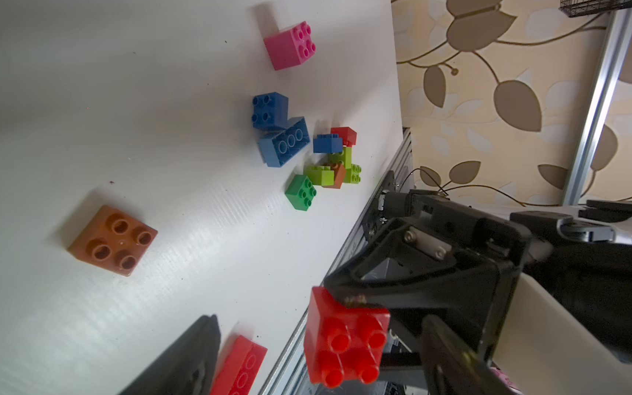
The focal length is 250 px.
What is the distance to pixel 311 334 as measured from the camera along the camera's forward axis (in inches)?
4.76

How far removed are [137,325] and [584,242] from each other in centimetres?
31.3

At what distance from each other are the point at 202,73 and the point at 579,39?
73.0 centimetres

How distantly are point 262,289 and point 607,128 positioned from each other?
2.617 feet

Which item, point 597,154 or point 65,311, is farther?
point 597,154

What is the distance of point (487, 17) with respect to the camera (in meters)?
0.542

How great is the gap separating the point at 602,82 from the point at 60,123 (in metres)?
0.829

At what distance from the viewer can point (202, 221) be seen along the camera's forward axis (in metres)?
0.224

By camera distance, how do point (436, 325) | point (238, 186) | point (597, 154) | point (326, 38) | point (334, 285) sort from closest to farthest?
point (436, 325) → point (334, 285) → point (238, 186) → point (326, 38) → point (597, 154)

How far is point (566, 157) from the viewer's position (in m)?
0.611

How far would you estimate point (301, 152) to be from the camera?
0.330 meters

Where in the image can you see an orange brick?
(112, 240)

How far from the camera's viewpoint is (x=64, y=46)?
0.142 metres

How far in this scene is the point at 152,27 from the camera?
0.176 m

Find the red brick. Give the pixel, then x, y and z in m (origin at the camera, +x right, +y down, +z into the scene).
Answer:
[346,343], at (0.014, 0.061, 0.113)

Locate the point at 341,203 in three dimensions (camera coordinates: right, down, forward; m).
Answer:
(0.045, 0.010, 0.440)

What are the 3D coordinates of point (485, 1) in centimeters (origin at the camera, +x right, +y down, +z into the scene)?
(37.8, -41.1, 53.0)

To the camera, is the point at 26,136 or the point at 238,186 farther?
the point at 238,186

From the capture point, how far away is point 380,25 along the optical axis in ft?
1.679
